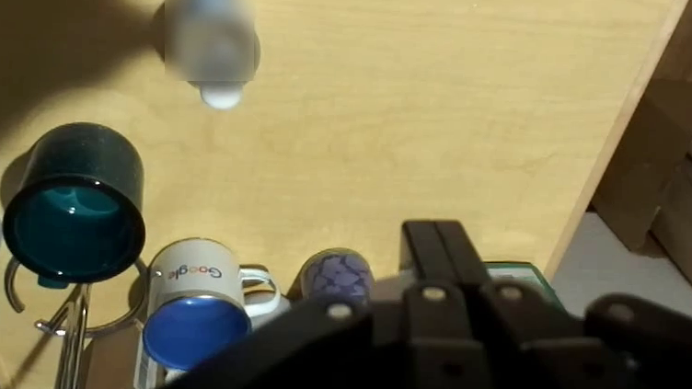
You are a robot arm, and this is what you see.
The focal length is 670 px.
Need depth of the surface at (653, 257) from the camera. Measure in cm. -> 165.6
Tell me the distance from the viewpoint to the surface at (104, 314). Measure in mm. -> 693
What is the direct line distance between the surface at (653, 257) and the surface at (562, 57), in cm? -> 119.4
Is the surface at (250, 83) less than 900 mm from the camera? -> Yes
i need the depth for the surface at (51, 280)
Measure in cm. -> 54.7
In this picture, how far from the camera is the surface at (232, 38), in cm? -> 42.7
